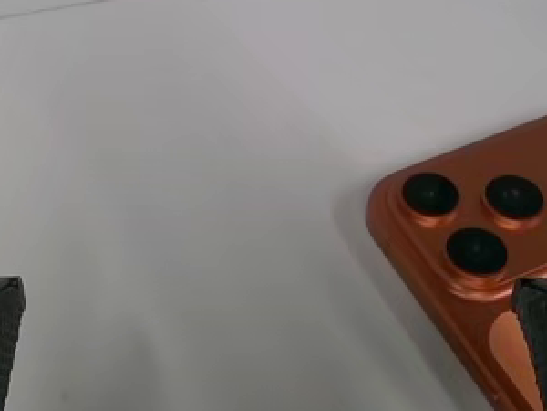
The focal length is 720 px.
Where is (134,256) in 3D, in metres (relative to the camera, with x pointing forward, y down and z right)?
(0.186, 0.013, -0.036)

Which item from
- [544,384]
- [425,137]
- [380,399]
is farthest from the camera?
[425,137]

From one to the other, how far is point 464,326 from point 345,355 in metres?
0.028

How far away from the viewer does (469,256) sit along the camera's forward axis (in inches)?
6.66

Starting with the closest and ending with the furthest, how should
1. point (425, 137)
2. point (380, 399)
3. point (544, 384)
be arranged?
point (544, 384), point (380, 399), point (425, 137)

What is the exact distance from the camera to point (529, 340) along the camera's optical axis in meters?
0.102

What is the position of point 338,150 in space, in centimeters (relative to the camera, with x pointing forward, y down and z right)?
(21.3, -1.6, 1.8)

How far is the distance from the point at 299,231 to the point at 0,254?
3.12 inches

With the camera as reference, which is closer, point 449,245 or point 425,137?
point 449,245

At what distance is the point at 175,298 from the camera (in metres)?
0.179

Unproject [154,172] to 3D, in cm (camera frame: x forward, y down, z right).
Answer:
(20.4, -0.9, -3.4)

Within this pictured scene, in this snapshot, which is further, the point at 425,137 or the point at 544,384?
the point at 425,137

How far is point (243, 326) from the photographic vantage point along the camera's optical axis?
0.175m

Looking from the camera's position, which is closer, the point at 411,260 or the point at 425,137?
the point at 411,260

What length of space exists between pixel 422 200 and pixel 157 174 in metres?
0.073

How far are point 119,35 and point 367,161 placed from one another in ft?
0.315

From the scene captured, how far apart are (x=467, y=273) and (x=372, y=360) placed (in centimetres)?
3.0

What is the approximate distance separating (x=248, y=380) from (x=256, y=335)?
0.48 inches

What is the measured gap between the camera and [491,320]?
0.163 m

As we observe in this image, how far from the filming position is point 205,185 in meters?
0.202

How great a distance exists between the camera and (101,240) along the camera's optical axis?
0.188m

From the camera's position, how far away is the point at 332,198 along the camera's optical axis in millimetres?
202

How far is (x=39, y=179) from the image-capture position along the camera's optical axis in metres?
0.200
